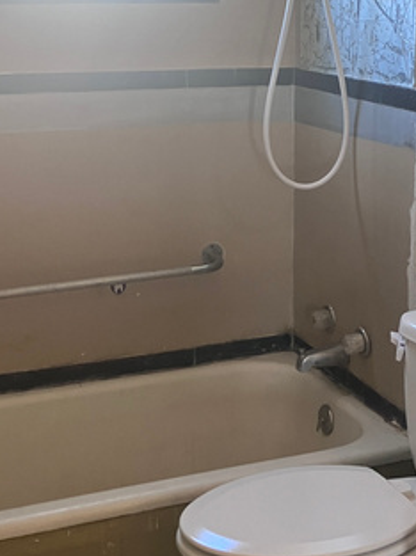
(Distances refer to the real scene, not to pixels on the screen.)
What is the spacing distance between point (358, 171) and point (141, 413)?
90 centimetres

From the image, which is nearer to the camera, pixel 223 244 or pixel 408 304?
pixel 408 304

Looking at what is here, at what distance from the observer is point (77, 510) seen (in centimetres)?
227

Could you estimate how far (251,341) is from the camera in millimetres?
3145

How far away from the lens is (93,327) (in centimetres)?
297

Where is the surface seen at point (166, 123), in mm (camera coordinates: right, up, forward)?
(-114, 426, 2896)

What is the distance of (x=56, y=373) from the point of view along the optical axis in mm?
2958

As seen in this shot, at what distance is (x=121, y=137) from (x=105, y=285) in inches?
15.8

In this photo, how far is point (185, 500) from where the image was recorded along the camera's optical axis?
91.5 inches

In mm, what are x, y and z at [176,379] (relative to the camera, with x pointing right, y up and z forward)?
(-84, -279, 2979)

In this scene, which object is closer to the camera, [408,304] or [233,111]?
[408,304]

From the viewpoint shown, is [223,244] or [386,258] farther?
[223,244]

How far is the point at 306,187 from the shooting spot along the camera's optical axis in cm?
267

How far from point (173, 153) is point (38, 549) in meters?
1.15

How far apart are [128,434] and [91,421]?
0.11 meters

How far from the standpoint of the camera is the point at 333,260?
2.87 metres

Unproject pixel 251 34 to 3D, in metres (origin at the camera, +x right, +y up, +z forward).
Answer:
(0.12, 0.68, 2.92)

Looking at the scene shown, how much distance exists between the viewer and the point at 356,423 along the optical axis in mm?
2647

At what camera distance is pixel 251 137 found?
299 cm

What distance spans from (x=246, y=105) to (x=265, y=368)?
751 millimetres

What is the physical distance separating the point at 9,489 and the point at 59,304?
1.62ft
